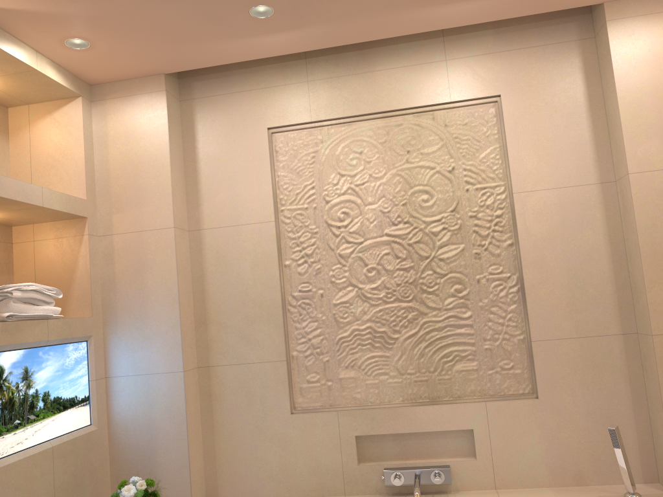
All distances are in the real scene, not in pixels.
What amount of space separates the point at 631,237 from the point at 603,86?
2.18 ft

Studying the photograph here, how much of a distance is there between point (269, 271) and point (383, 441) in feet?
3.00

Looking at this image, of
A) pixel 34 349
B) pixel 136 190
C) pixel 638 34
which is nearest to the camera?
pixel 34 349

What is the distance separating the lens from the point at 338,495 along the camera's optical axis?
2507mm

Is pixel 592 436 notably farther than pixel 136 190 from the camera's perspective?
No

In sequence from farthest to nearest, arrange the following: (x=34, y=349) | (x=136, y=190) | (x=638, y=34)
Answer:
1. (x=136, y=190)
2. (x=638, y=34)
3. (x=34, y=349)

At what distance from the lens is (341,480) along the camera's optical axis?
8.23 ft

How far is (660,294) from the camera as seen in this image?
7.31 feet

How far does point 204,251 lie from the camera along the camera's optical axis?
2703 mm

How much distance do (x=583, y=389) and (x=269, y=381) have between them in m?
1.34

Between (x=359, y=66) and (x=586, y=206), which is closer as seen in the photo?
(x=586, y=206)

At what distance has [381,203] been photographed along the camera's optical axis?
261 centimetres

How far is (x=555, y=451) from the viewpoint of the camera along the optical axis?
2379 millimetres

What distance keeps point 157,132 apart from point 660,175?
7.03 ft

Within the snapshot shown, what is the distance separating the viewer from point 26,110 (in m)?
2.66

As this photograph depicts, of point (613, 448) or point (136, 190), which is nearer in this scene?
point (613, 448)

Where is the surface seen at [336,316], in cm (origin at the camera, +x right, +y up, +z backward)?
(2, -31, -260)

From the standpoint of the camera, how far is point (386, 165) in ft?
8.61

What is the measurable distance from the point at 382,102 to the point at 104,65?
1.24 metres

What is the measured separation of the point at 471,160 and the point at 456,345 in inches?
32.4

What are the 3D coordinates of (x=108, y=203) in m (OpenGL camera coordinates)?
(-1.02, 0.21, -2.64)

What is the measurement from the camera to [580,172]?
96.8 inches

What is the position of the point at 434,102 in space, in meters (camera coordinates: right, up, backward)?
(0.46, 0.66, -2.59)
